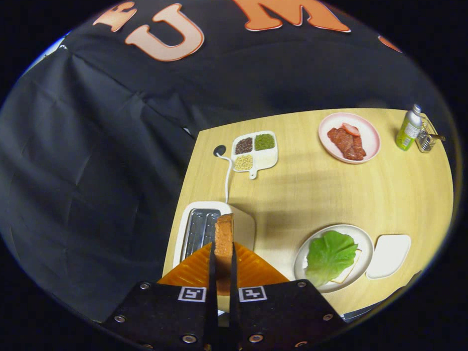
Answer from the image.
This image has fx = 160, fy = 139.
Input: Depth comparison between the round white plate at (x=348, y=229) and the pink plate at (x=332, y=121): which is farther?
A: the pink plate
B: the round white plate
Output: A
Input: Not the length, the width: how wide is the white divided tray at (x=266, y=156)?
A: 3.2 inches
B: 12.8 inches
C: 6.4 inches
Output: C
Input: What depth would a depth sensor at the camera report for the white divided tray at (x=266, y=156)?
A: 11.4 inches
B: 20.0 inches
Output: B
